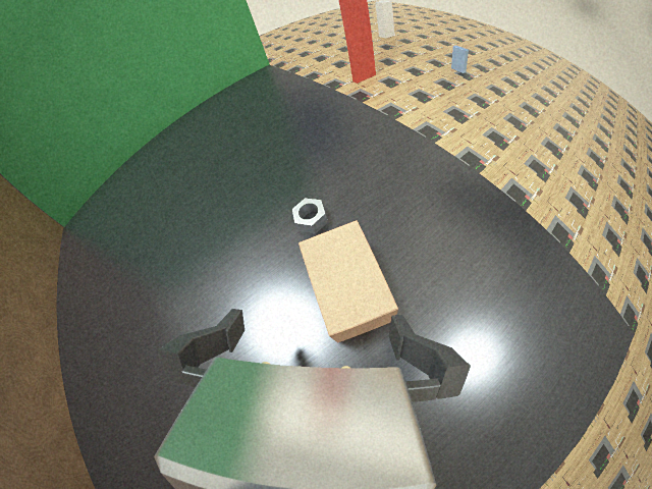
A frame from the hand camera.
Who's closer to the camera, the point at [541, 205] or the nut seen at [306, 210]?
a. the point at [541, 205] b. the nut seen at [306, 210]
b
Who's closer to the camera, the box seen at [347, 282] or the point at [170, 54]?
a. the box seen at [347, 282] b. the point at [170, 54]
a
Who's closer to the camera, the point at [425, 57] or the point at [201, 320]?
a. the point at [425, 57] b. the point at [201, 320]
b
Who's closer to the camera, the point at [544, 257] or the point at [223, 192]?
a. the point at [544, 257] b. the point at [223, 192]
a
From the nut seen at [306, 210], how far is the box seen at [347, 282]?
a. 11.5 centimeters b. 5.1 centimeters c. 7.7 centimeters d. 17.2 centimeters
a
How far off is the point at [279, 120] from whoever took this picture?
a. 27.1 centimeters b. 18.9 centimeters c. 38.9 centimeters d. 13.2 centimeters
c
